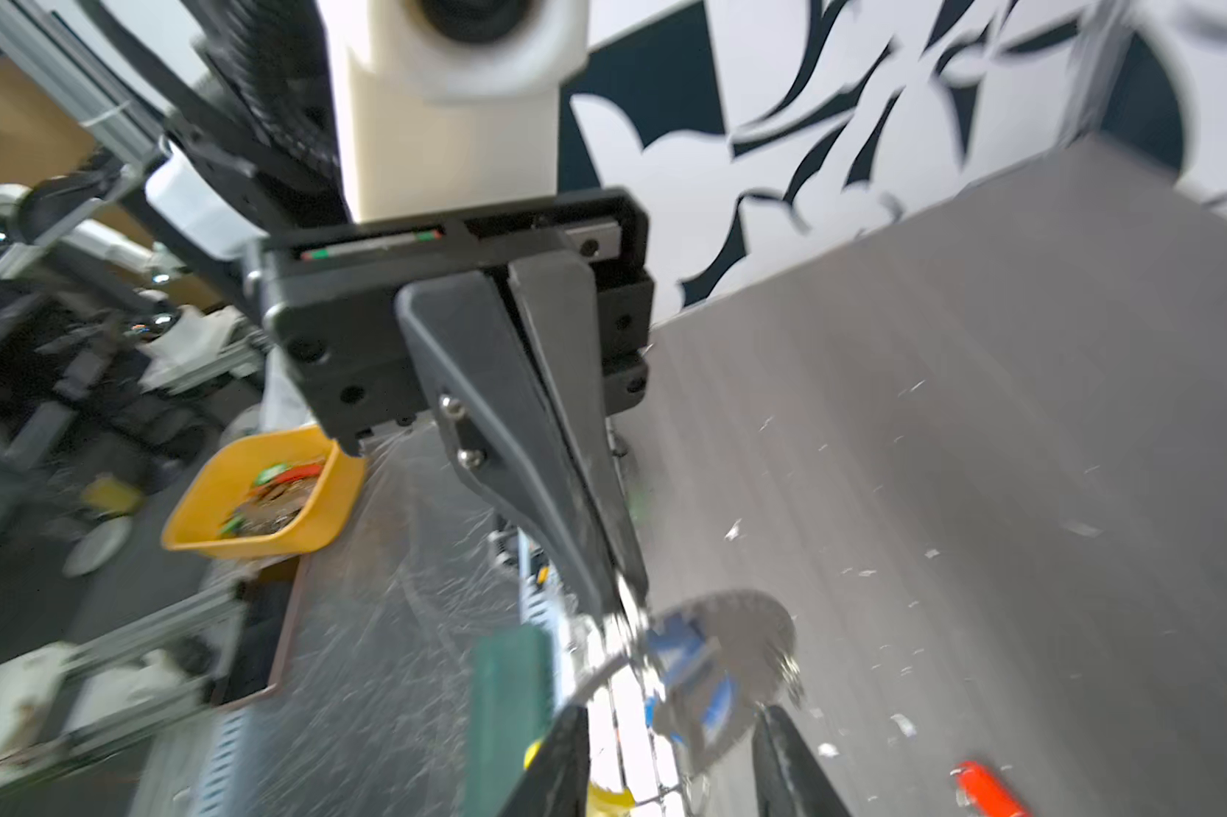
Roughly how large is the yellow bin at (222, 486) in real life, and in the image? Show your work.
Actual size ≈ 25.4 cm
Edges: (181, 500), (361, 484)
Size in pixels = √((361 - 181)² + (500 - 484)²) = 181 px
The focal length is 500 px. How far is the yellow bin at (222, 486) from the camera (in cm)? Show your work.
Depth = focal length × actual size / size in pixels = 500 × 25.4 / 181 = 70.2 cm
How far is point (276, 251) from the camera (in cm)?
11.3
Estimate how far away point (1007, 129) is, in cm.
68.5
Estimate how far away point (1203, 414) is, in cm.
43.2
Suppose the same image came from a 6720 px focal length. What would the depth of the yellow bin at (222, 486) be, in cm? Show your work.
Depth = focal length × actual size / size in pixels = 6720 × 25.4 / 181 = 943.0 cm
